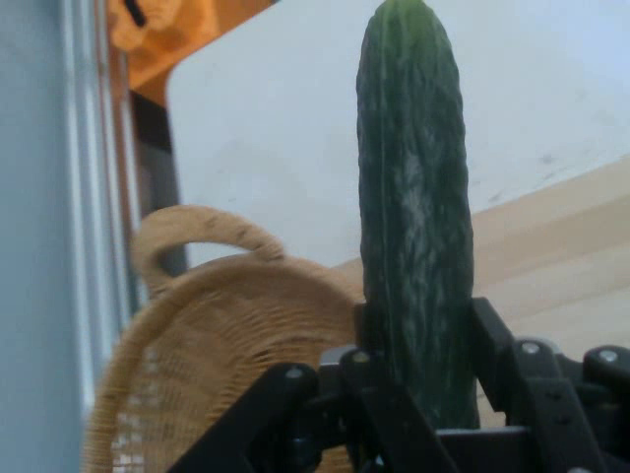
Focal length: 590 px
From where this photo was taken, how far away is the basket seen at (x=217, y=365)? Tell me briefly.
Answer: Around 429 millimeters.
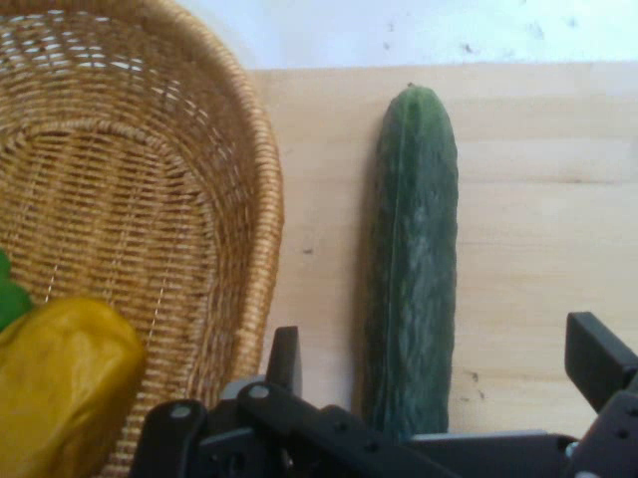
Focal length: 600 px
From where this photo was taken, how far away is the yellow vegetable seen at (x=59, y=378)? Tell me briefly.
Answer: Around 233 millimeters.
